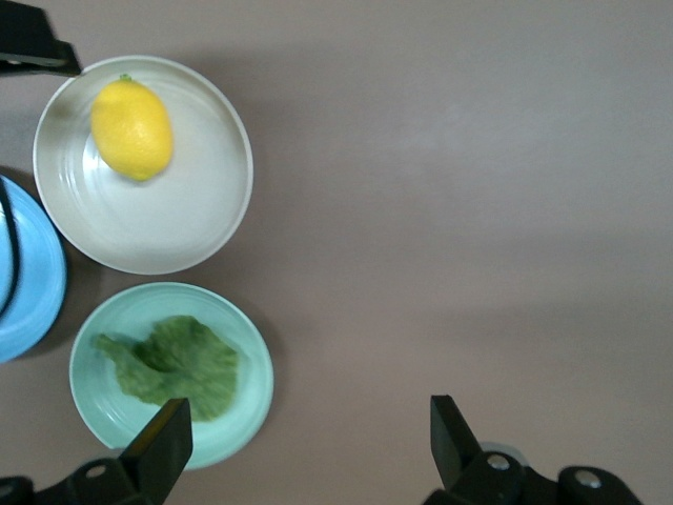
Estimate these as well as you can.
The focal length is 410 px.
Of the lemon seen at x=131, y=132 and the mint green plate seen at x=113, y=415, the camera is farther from the mint green plate.
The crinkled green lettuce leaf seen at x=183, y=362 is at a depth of 0.416 m.
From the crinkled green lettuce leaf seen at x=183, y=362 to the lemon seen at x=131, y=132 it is 0.227 m.
